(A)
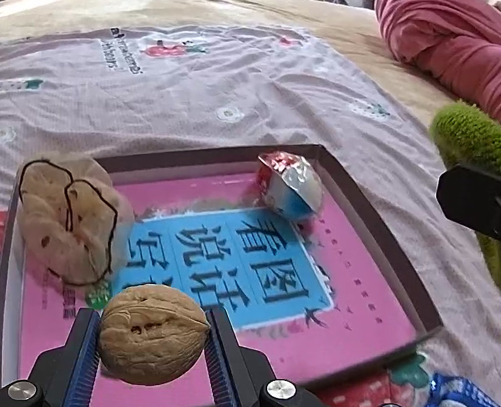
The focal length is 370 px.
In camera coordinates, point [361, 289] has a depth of 29.4 cm.
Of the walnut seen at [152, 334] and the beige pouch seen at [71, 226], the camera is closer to the walnut.
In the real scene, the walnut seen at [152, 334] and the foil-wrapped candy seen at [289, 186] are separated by 22.3 cm, point to point.
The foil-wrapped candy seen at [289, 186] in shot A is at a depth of 30.7 cm.
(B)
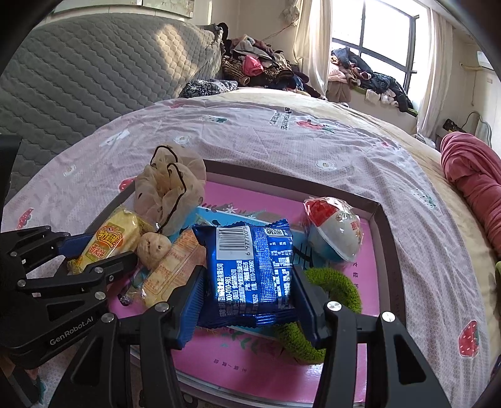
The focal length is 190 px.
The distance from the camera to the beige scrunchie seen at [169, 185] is 18.8 cm.
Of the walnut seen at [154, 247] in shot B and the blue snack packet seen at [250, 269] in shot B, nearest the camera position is the blue snack packet.
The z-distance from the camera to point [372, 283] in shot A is 30.0 cm.
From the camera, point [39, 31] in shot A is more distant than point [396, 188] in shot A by 30.6 cm.
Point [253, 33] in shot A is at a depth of 77.0 cm.
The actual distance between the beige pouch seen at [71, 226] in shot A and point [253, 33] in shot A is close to 67.0 cm.
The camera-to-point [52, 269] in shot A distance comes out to 23.5 cm.
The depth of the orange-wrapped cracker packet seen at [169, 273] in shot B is 13.1 cm.
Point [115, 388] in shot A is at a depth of 19.7 cm.
